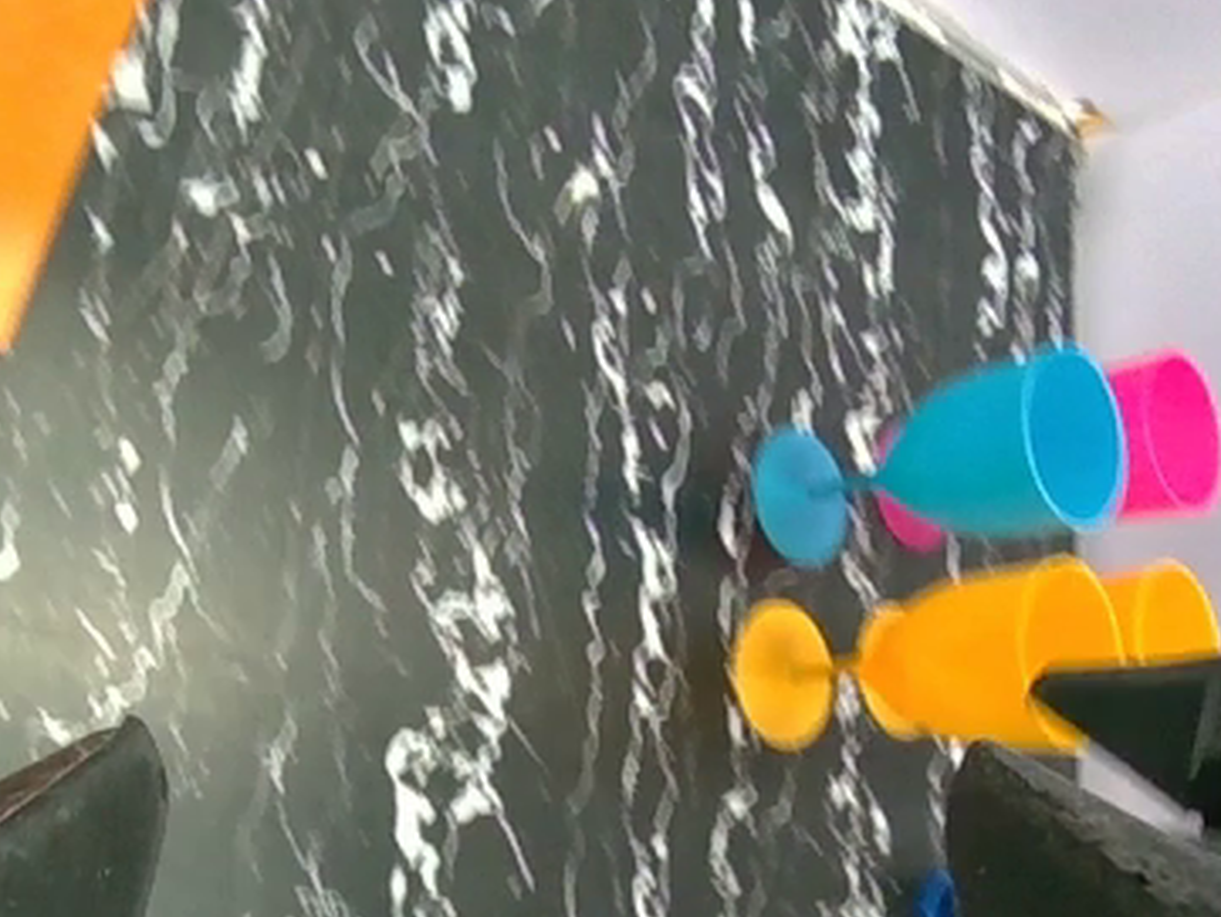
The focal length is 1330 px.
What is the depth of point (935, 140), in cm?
84.8
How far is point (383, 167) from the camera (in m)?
0.567
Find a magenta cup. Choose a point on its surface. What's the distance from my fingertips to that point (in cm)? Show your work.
Where the fingertips would meet: pixel (548, 763), depth ≈ 14.9 cm
Magenta cup: pixel (1171, 417), depth ≈ 66.9 cm
Forward = object depth - fingertip depth = 66.9 - 14.9 = 52.0 cm
Right of the fingertips ≈ 31.0 cm
Down from the fingertips ≈ -10.9 cm
Straight-line distance = sqrt(forward^2 + right^2 + down^2) = sqrt(52.0^2 + 31.0^2 + (-10.9)^2) = 61.5 cm
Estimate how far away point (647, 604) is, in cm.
64.0
